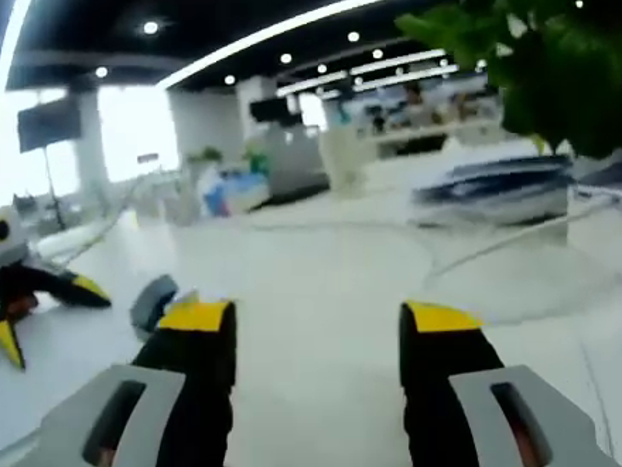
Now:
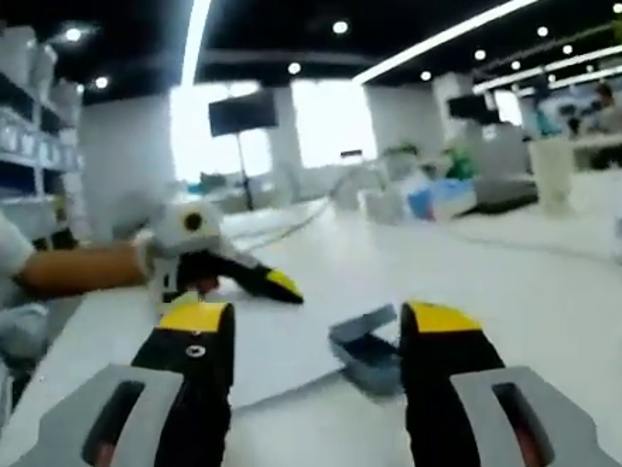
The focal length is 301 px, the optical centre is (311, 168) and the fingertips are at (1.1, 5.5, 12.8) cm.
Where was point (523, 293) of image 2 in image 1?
[314, 263]
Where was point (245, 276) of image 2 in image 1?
[57, 287]
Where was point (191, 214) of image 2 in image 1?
out of view
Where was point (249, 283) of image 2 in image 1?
[64, 295]
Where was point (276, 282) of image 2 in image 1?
[82, 287]
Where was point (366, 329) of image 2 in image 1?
[157, 307]
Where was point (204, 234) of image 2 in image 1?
[13, 243]
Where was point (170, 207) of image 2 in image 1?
out of view
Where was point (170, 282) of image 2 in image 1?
out of view
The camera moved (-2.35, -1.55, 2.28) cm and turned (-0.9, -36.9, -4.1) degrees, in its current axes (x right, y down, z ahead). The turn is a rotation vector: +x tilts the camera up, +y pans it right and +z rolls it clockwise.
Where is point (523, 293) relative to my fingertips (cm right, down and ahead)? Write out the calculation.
Match in image 1: (314, 263)
Lens distortion: too large to triangulate
Depth by eye ≈ 19.8 cm
Right of the camera ≈ 18.5 cm
Down from the camera ≈ 11.0 cm
Offset = (right, down, depth) - fingertips = (18.5, 11.0, 19.8) - (1.1, 5.5, 12.8) = (17.4, 5.5, 7.0) cm
Is that point where the fingertips would close? no
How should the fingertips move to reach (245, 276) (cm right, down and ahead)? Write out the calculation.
Match in image 1: (57, 287)
Lens distortion: too large to triangulate
Depth by eye ≈ 30.4 cm
Right of the camera ≈ -7.2 cm
Down from the camera ≈ 11.7 cm
Offset = (right, down, depth) - fingertips = (-7.2, 11.7, 30.4) - (1.1, 5.5, 12.8) = (-8.3, 6.2, 17.6) cm
Is that point where the fingertips would close? no
